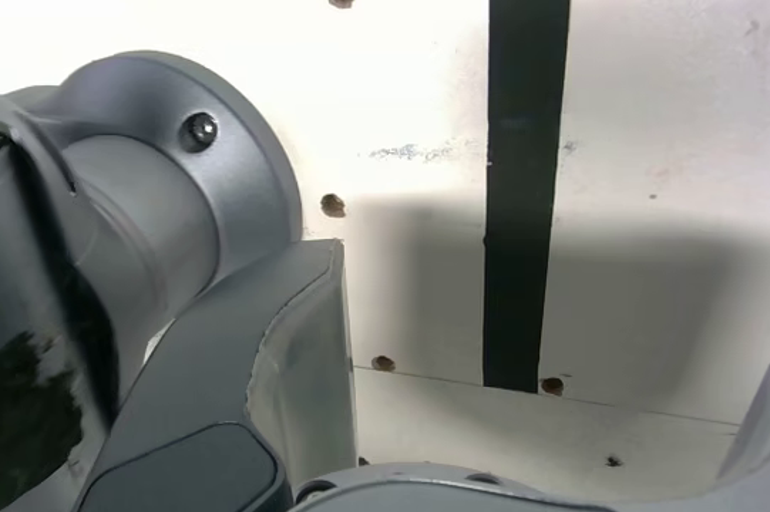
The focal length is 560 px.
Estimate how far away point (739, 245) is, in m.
0.15
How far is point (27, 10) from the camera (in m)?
0.19
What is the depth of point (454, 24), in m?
0.15
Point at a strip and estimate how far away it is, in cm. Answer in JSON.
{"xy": [525, 168], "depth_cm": 16.5}
